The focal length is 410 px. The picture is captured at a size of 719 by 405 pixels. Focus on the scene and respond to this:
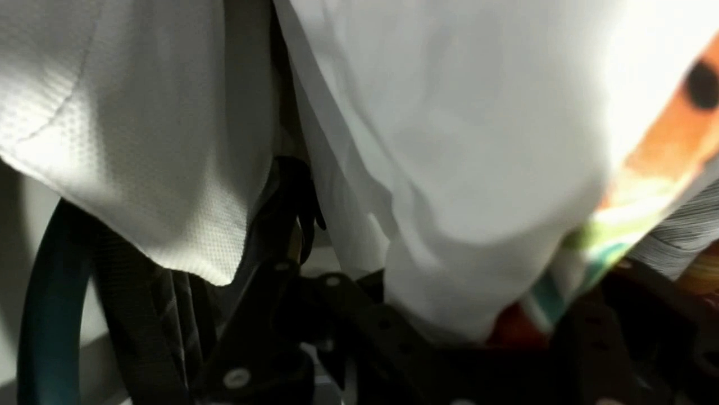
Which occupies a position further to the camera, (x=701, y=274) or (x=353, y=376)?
(x=701, y=274)

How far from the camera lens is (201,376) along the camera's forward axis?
3.38 inches

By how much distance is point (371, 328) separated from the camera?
93mm

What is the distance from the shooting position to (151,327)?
0.759 feet

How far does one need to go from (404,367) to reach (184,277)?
210mm

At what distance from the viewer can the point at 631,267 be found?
0.125 m

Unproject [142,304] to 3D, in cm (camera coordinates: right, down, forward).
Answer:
(-12.1, 5.5, 22.7)

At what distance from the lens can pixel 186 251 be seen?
8.88 inches

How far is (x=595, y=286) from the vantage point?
113 millimetres

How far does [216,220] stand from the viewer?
0.241 m

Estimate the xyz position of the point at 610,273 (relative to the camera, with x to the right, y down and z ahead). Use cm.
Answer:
(7.3, 2.0, 12.2)

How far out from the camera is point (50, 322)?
0.552 feet

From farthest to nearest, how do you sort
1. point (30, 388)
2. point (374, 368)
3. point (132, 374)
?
point (132, 374), point (30, 388), point (374, 368)

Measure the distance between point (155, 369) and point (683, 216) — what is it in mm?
278

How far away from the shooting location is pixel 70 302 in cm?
17.6

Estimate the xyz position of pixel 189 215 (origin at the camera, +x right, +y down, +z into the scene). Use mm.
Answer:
(-93, 6, 222)

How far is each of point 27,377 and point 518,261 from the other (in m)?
0.188

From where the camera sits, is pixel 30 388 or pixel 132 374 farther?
pixel 132 374

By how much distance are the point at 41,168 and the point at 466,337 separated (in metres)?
0.161

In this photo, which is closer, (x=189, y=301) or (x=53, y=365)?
(x=53, y=365)

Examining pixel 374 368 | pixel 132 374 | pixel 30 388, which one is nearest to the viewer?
pixel 374 368

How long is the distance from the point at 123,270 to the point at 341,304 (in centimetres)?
16.6

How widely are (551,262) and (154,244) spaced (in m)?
0.184
